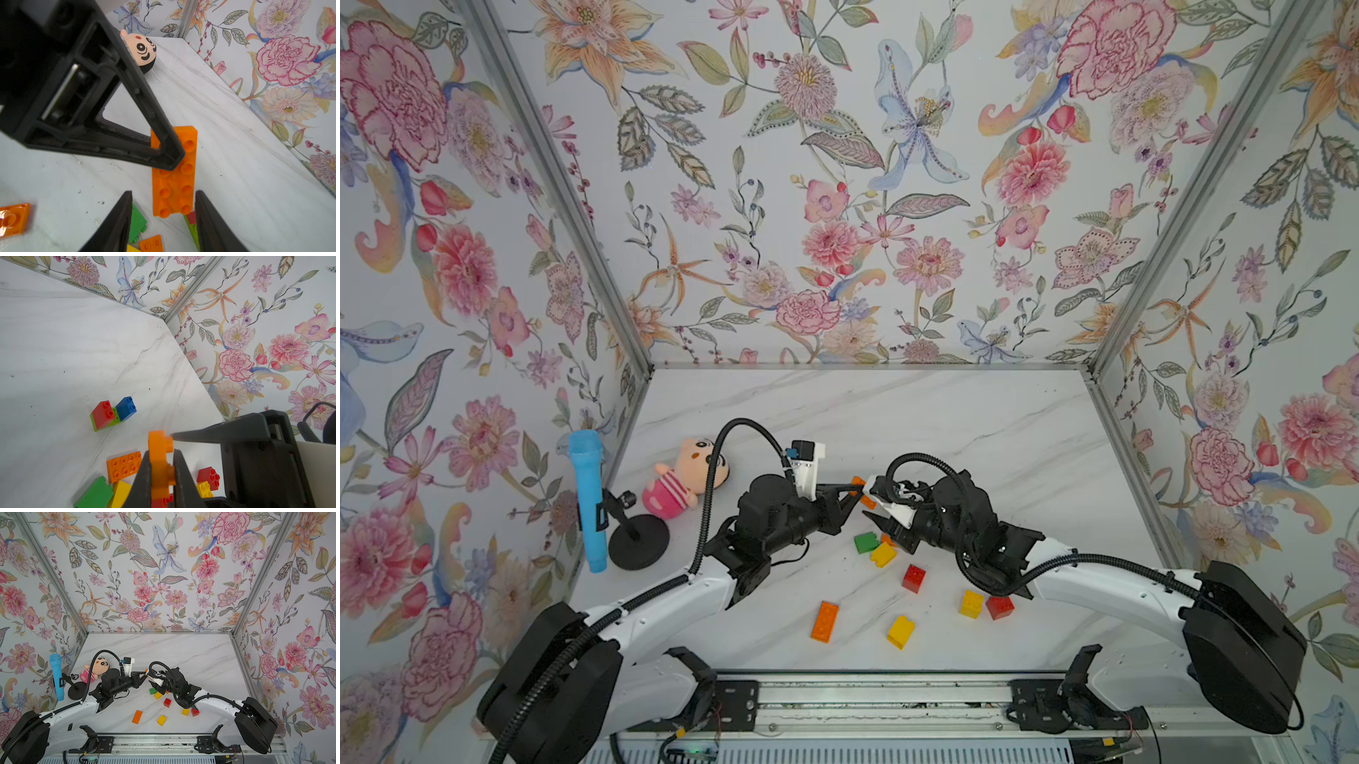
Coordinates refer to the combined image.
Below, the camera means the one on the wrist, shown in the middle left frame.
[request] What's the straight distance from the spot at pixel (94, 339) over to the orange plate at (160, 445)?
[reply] 35.3 centimetres
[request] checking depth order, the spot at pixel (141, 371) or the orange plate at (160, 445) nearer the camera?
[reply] the orange plate at (160, 445)
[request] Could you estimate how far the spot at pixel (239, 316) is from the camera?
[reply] 63.5 centimetres
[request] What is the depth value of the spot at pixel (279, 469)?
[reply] 10.1 centimetres
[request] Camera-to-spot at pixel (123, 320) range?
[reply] 49.0 centimetres
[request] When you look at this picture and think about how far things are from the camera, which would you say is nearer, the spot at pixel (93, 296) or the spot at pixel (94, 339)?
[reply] the spot at pixel (94, 339)
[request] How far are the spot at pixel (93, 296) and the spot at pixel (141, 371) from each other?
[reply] 27.7 centimetres
